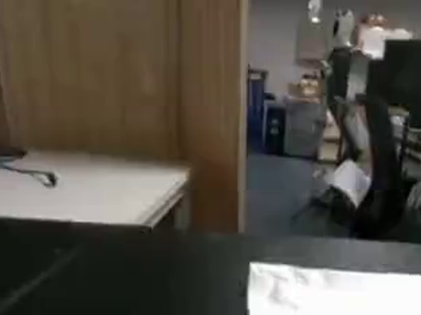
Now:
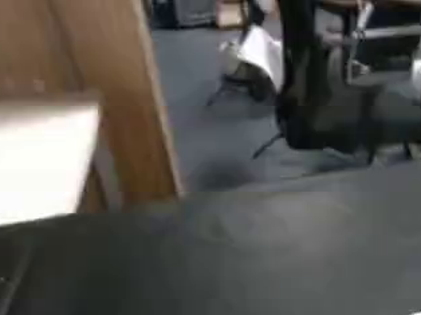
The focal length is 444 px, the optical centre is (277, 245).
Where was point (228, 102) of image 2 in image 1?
[312, 219]
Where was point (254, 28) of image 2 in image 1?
[347, 161]
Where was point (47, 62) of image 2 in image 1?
[163, 135]
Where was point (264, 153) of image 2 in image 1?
hidden
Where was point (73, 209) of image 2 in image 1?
[143, 224]
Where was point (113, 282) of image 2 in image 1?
[151, 272]
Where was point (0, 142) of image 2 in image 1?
[104, 178]
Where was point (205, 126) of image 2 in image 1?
[285, 235]
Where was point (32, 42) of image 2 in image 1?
[157, 118]
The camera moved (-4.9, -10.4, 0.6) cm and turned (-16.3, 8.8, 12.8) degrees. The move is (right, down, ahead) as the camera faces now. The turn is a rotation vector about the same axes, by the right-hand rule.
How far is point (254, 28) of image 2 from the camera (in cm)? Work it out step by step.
In image 1: (347, 161)
Lens distortion: small
Without the rotation = (347, 161) rotated by (16.3, -8.8, -12.8) degrees = (245, 14)
Shift in y = 14 - 28 = -14 px
Pixels from centre = 14 - 245 = -231 px
Depth = (focal length · move down - pixels from centre · move ahead) / shift = (444 · (-10.4) - (-231) · 0.6) / (-14) = (-4617.6 - (-138.6)) / (-14) = -4479 / (-14) = 319.9 cm
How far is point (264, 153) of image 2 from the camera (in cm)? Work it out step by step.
In image 1: hidden, so can't triangulate
Estimated depth ≈ 260.1 cm
